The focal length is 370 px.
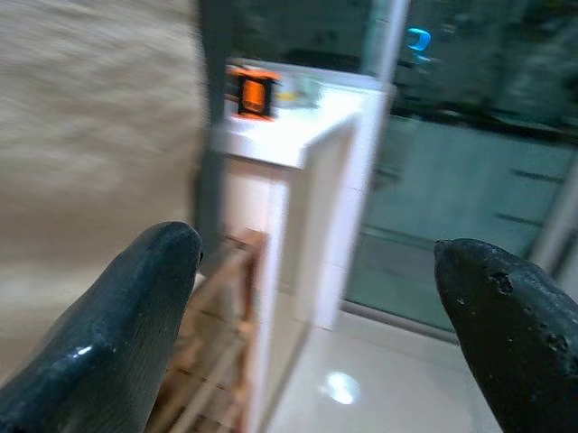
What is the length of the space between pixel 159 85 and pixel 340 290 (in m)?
1.07

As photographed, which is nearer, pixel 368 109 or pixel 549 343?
pixel 549 343

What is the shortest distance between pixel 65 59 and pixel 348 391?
3.627 ft

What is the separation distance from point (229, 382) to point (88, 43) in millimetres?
676

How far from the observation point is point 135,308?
60mm

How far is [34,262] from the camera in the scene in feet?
0.75

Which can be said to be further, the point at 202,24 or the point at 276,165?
the point at 276,165

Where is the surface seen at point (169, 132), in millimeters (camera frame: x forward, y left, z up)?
(324, 107, 71)

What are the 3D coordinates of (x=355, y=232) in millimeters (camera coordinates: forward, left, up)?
(1202, -212, -67)

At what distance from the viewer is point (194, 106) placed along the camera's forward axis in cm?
35.4

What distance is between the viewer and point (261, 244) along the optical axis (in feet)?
2.12

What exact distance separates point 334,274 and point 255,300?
1.924 feet

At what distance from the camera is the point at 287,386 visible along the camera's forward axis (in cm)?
107.7

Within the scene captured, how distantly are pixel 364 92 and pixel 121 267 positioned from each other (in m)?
1.06

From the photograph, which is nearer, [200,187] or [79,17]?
[79,17]

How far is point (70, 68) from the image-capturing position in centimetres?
22.0

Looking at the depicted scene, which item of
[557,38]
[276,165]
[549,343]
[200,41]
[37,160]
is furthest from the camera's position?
[557,38]

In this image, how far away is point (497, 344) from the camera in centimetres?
7.3

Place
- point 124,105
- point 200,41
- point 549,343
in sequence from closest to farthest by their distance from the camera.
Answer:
point 549,343 → point 124,105 → point 200,41

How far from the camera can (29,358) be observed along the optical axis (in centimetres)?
5.8

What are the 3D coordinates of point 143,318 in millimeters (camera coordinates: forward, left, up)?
(63, 25, -18)

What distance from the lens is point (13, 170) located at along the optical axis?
202mm

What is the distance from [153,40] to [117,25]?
3.8cm
